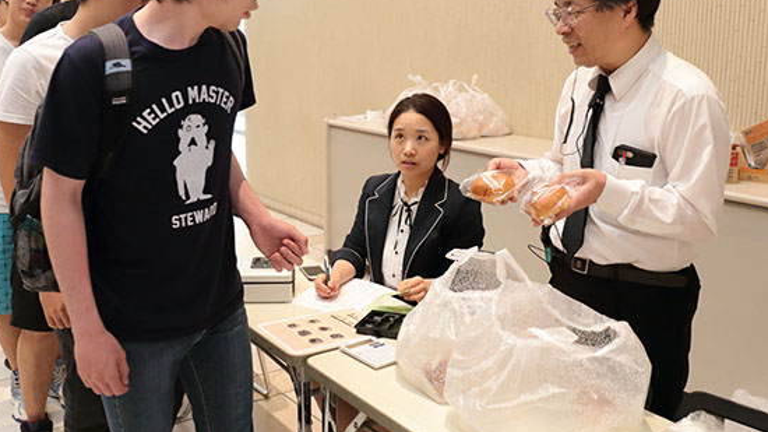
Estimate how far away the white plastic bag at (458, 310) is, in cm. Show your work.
Endpoints: (505, 249), (408, 387)
True span ≈ 36.3 cm
Apparent span = sqrt((505 - 408)^2 + (387 - 249)^2) = 169 px
Focal length ≈ 720 px
Depth = focal length * true span / apparent span = 720 * 36.3 / 169 = 154.7 cm
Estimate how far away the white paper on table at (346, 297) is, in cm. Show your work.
Endpoints: (296, 295), (394, 293)
True span ≈ 29.6 cm
Apparent span = sqrt((394 - 296)^2 + (295 - 293)^2) = 98 px
Depth = focal length * true span / apparent span = 720 * 29.6 / 98 = 217.5 cm
